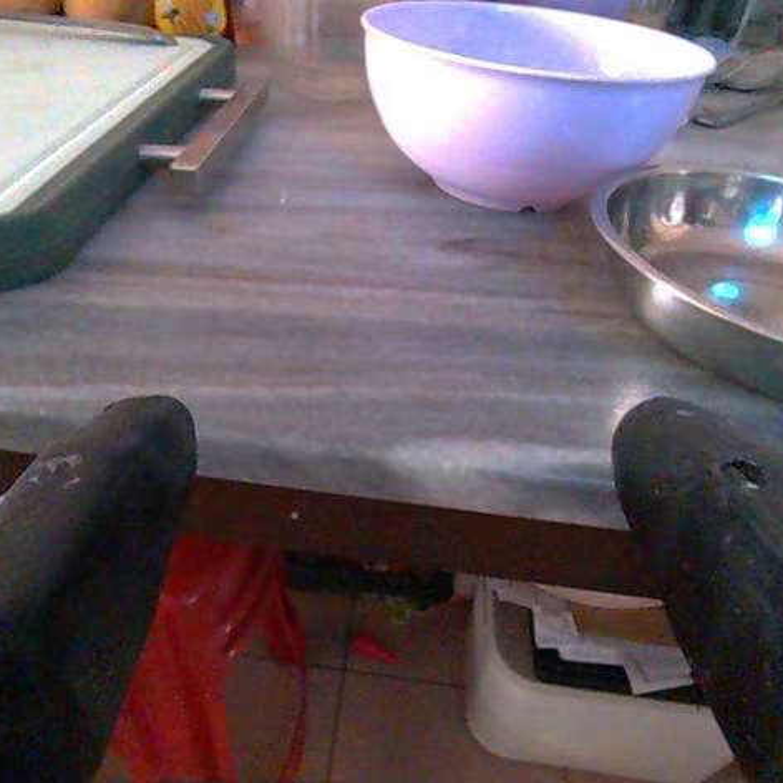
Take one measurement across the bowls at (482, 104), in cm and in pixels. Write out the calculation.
Actual size ≈ 11.7 cm
Edges: (370, 92), (680, 127)
Size in pixels = √((680 − 370)² + (127 − 92)²) = 312 px
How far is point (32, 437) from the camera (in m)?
0.176
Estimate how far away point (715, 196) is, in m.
0.261
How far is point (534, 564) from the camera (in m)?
0.185
